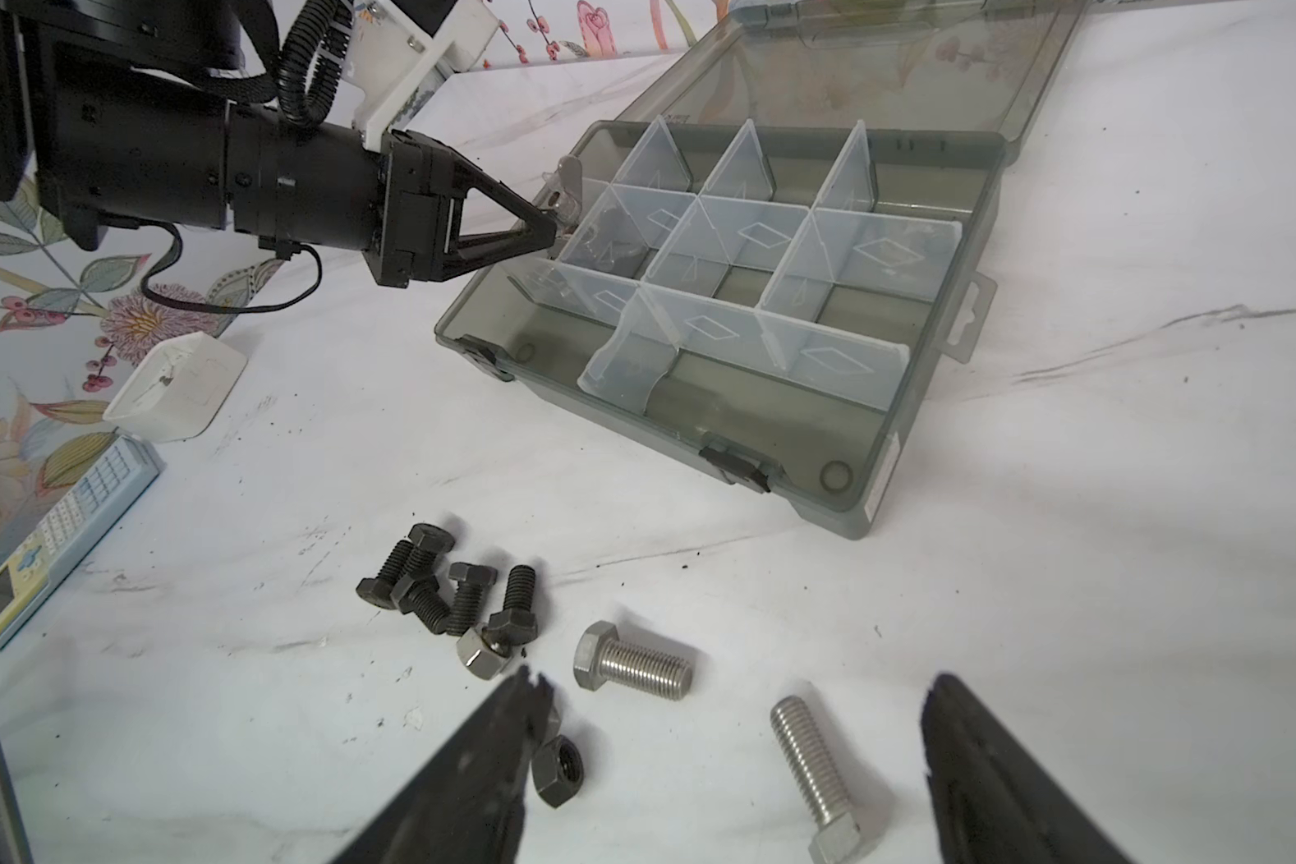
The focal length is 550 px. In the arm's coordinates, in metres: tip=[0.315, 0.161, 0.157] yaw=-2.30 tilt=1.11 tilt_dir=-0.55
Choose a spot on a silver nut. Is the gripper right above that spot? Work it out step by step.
Silver nut: at (480, 649)
Going straight down, the gripper lands at: (852, 754)
Error right in the picture: about -0.165 m
Error up in the picture: about 0.044 m
Picture right, in the arm's axes = (cos(yaw), sin(yaw)) = (cos(-2.30), sin(-2.30)) = (-0.666, -0.746)
Picture up, in the arm's axes = (-sin(yaw), cos(yaw)) = (0.746, -0.666)
Move = error right * picture right + error up * picture up = -0.165 * (-0.666, -0.746) + 0.044 * (0.746, -0.666) = (0.143, 0.094) m
Target = tip + move = (0.315, 0.161) + (0.143, 0.094) = (0.458, 0.255) m
Length of the move = sqrt(0.143^2 + 0.094^2) = 0.171 m
Lined up (within 0.02 m)? 0.171 >= 0.02, so no
